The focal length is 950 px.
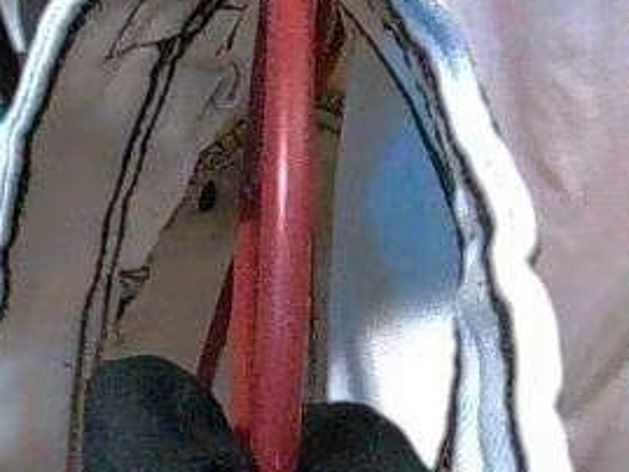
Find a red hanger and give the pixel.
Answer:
(277, 148)

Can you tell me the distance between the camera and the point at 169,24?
13.1cm

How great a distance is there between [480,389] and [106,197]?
73 mm

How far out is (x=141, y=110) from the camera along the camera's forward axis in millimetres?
140

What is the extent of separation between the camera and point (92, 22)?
12.2cm

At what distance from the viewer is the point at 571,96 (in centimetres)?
55.3

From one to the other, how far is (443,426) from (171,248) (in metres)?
0.059

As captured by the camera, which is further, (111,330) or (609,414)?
(609,414)

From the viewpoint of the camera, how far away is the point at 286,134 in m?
0.089

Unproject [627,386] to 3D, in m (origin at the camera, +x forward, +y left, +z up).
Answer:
(0.626, -0.197, -0.097)

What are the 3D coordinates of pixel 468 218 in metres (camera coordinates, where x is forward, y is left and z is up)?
(0.099, -0.015, 0.002)

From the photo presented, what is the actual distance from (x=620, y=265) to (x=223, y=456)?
1.779 feet

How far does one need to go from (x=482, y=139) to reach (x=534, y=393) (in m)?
0.026

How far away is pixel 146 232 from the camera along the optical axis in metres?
0.154

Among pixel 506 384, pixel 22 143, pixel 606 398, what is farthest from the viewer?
pixel 606 398

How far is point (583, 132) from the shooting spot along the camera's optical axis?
559 millimetres

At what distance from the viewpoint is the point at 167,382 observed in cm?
8.0

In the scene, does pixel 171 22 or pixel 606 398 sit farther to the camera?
pixel 606 398

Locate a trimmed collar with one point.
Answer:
(17, 335)
